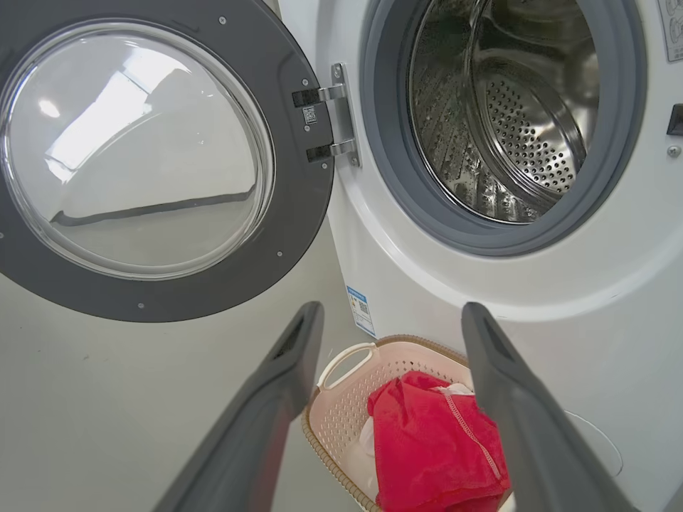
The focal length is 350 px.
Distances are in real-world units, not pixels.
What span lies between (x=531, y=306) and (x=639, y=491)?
0.776ft

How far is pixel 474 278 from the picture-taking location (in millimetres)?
427

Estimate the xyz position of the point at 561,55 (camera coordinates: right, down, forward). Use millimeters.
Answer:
(346, -318, 508)

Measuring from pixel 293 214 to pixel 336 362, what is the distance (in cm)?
22.0

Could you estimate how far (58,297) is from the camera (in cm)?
45.2

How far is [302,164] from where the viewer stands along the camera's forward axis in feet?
1.599

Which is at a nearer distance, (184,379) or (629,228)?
(629,228)

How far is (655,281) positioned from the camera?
0.245 meters

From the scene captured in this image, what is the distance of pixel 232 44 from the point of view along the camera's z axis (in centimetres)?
39.8

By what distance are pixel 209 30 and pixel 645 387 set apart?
0.567 m

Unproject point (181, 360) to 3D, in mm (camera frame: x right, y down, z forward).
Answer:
(-348, 226, 786)

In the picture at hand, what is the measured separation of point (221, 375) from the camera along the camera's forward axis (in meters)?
0.724

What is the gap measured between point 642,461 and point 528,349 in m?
0.156

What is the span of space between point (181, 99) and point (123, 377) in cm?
63.2

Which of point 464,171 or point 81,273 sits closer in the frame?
point 81,273

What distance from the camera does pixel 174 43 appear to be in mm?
380

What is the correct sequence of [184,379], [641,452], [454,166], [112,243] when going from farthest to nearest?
1. [184,379]
2. [454,166]
3. [112,243]
4. [641,452]

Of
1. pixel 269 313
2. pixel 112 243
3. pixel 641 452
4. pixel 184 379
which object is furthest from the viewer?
pixel 269 313

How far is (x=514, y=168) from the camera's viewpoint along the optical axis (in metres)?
0.619

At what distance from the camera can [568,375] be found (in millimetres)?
351

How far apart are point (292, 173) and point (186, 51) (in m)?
0.177

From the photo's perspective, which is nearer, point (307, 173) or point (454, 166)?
point (307, 173)

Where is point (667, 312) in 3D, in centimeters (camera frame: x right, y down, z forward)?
(25.8, 4.5, 24.6)
